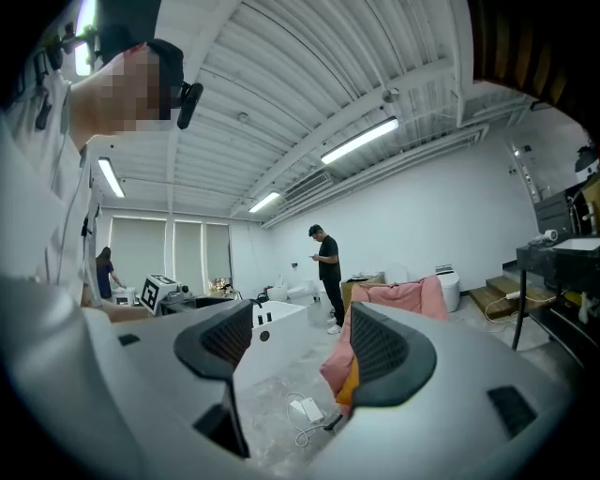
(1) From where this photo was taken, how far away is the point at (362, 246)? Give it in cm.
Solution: 291.9 cm
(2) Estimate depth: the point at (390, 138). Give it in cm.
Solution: 192.1 cm
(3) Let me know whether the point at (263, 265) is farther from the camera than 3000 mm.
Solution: yes
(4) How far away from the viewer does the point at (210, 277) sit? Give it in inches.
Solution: 141.2 in
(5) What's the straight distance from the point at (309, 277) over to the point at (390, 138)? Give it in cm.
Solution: 372.4 cm
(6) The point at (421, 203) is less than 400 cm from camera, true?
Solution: yes
